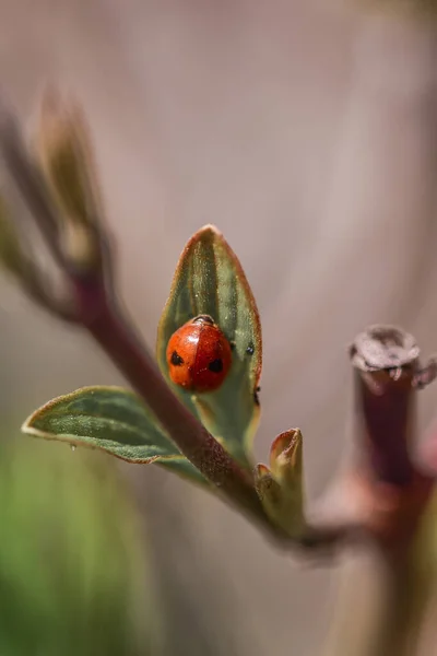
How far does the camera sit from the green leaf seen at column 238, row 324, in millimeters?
Roughly 71 mm from the viewpoint.
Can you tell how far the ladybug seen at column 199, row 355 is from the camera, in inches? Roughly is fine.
Roughly 3 in from the viewpoint.
